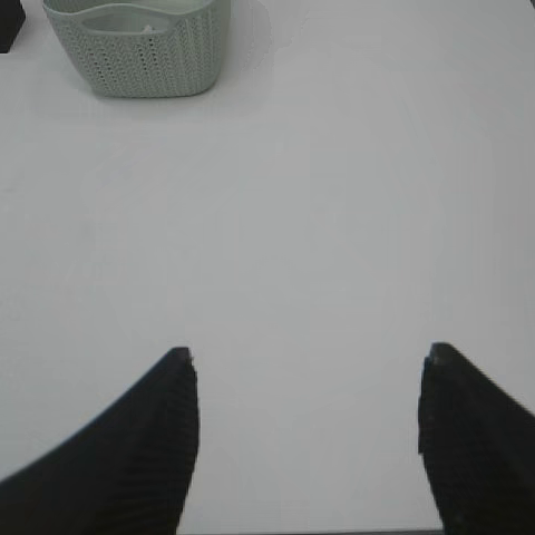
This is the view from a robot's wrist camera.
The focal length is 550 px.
gripper-frame offset to the basket located at x=135, y=47: left: 0.14 m, up: 0.03 m and forward: 0.40 m
